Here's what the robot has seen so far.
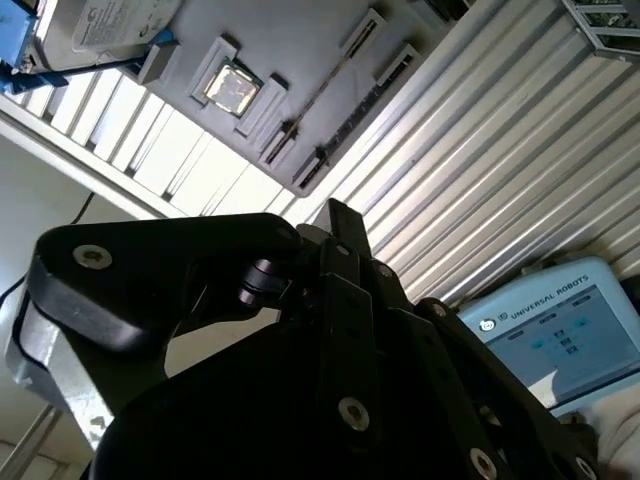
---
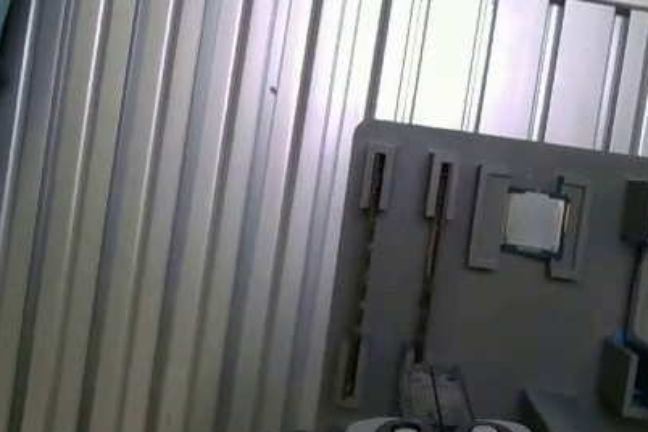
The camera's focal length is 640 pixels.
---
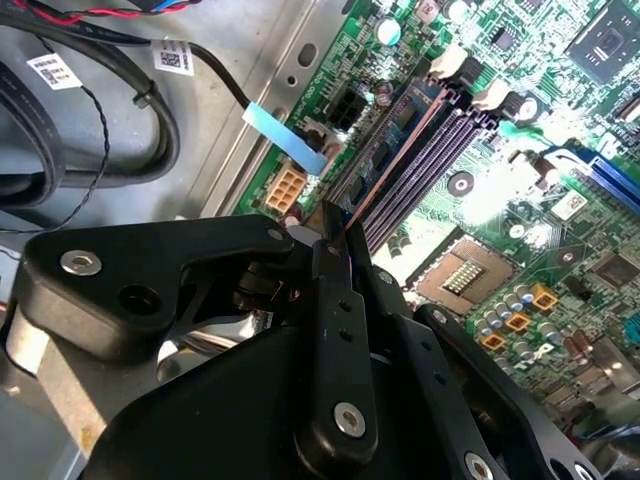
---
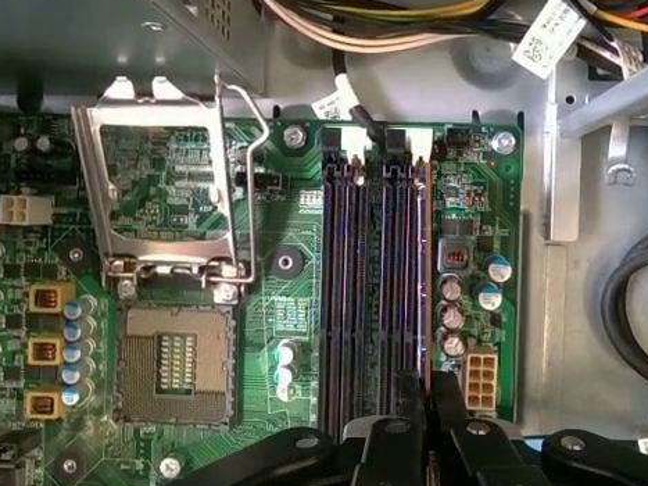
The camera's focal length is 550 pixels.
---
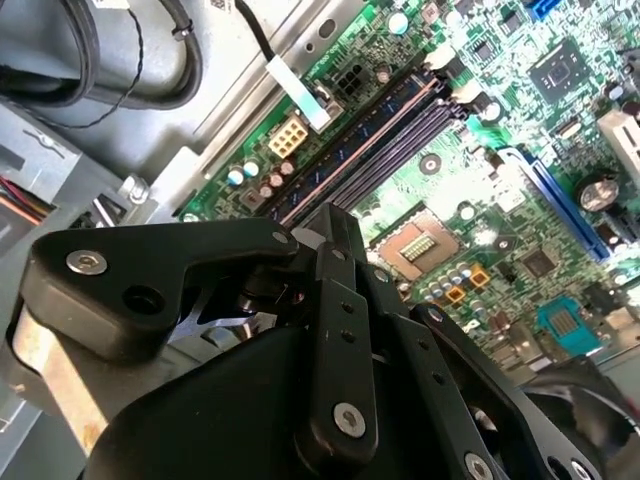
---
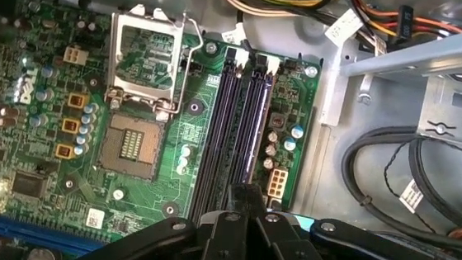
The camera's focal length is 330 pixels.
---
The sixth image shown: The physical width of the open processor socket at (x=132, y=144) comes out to 4cm.
